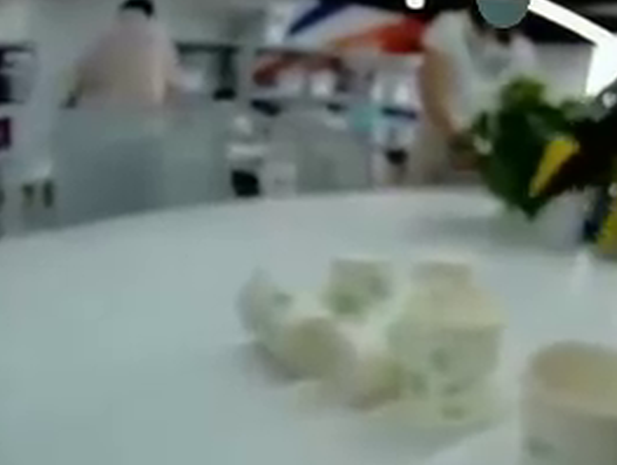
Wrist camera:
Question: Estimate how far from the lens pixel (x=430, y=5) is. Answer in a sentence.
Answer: Seen from the camera, pixel (x=430, y=5) lies at a depth of 555 cm.

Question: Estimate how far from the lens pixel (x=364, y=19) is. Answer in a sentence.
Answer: Seen from the camera, pixel (x=364, y=19) lies at a depth of 545 cm.

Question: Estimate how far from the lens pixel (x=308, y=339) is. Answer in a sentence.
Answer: Seen from the camera, pixel (x=308, y=339) lies at a depth of 37 cm.

